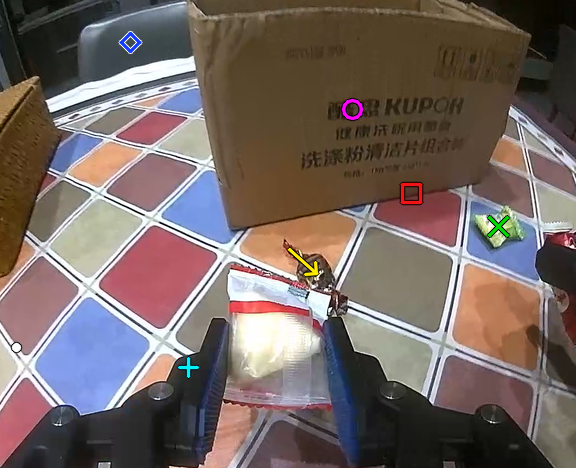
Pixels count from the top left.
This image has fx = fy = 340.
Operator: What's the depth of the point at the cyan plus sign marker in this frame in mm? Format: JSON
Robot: {"result_mm": 86}
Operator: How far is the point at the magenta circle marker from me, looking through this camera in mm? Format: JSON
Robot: {"result_mm": 189}
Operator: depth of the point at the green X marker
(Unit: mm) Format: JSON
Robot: {"result_mm": 229}
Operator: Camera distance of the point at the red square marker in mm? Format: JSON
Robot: {"result_mm": 265}
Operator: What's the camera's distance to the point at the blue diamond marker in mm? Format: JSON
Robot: {"result_mm": 522}
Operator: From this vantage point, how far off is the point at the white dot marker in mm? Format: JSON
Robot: {"result_mm": 174}
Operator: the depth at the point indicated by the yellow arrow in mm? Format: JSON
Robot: {"result_mm": 196}
